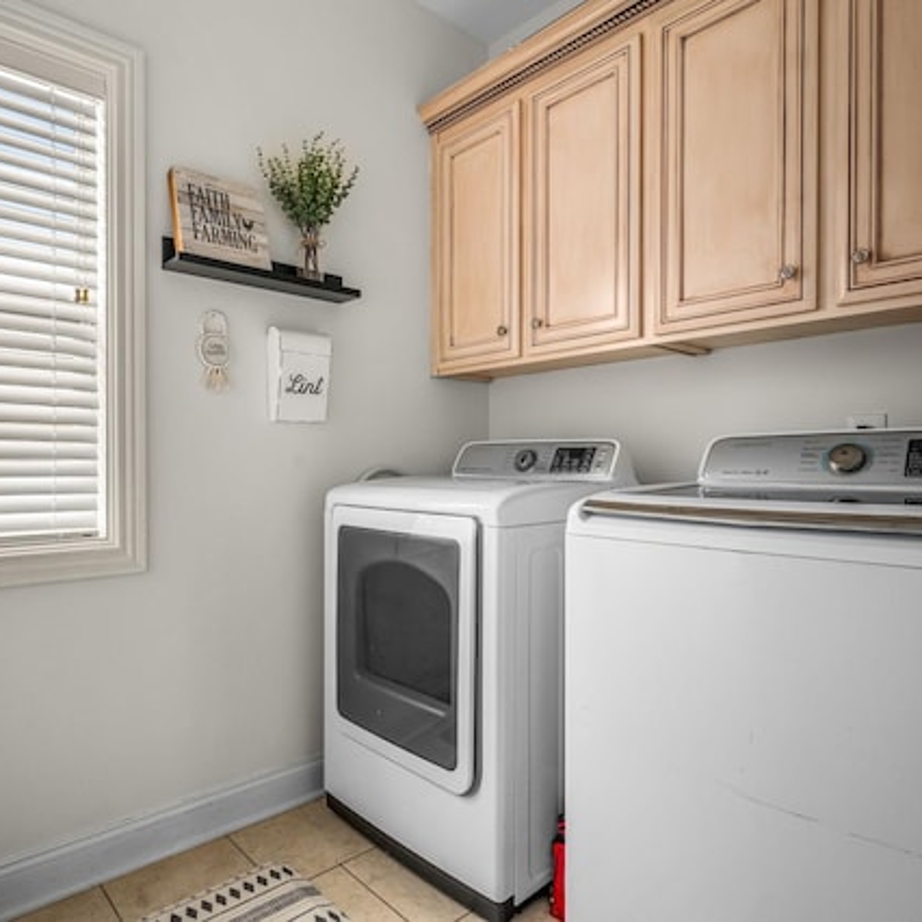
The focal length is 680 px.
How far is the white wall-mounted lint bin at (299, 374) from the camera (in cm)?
220.9
